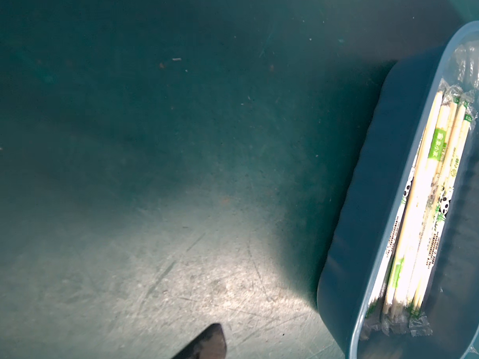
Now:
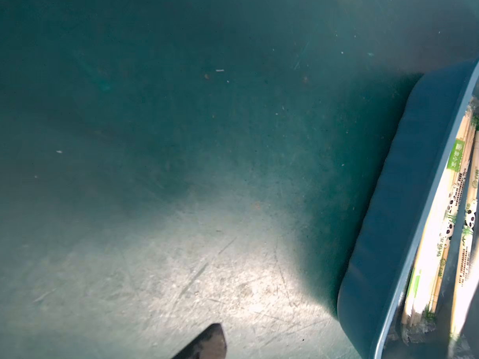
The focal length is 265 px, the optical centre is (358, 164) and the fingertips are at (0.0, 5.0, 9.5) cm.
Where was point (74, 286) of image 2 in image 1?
[27, 290]
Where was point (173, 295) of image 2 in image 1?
[140, 295]
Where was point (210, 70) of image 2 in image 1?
[166, 59]
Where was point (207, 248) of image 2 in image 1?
[173, 245]
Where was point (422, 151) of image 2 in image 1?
[394, 139]
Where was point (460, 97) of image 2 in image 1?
[429, 82]
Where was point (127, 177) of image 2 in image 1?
[80, 174]
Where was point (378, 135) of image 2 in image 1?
[353, 124]
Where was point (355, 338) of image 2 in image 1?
[335, 331]
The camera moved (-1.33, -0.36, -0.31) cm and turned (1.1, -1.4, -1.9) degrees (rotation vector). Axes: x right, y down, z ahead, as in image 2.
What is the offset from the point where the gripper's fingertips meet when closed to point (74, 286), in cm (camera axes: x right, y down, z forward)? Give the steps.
Same point in image 1: (27, 290)
Lens distortion: small
With the camera's turn undone = (27, 290) rotated by (-1.1, 1.4, 1.9) degrees = (36, 282)
Disparity in x = 36 - 74 = -38 px
Pixels from centre = 36 - 358 = -322 px
Depth = (focal length × move right - pixels from centre × move ahead) / disparity = (265 × (-1.33) - (-322) × (-0.31)) / (-38) = (-352.45 - 99.82) / (-38) = -452.27 / (-38) = 11.9 cm
Right of the camera ≈ -12.9 cm
Down from the camera ≈ 5.2 cm
Offset = (right, down, depth) - fingertips = (-12.9, 5.2, 11.9) - (0.0, 5.0, 9.5) = (-12.9, 0.2, 2.4) cm
Between the fingers? no
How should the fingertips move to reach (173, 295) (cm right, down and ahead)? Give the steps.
Same point in image 1: (140, 295)
Lens distortion: small
With the camera's turn undone = (140, 295) rotated by (-1.1, 1.4, 1.9) degrees = (144, 292)
Disparity in x = 144 - 173 = -29 px
Pixels from centre = 144 - 358 = -214 px
Depth = (focal length × move right - pixels from centre × move ahead) / disparity = (265 × (-1.33) - (-214) × (-0.31)) / (-29) = (-352.45 - 66.34) / (-29) = -418.79 / (-29) = 14.4 cm
Right of the camera ≈ -10.1 cm
Down from the camera ≈ 6.7 cm
Offset = (right, down, depth) - fingertips = (-10.1, 6.7, 14.4) - (0.0, 5.0, 9.5) = (-10.1, 1.7, 4.9) cm
Between the fingers? no
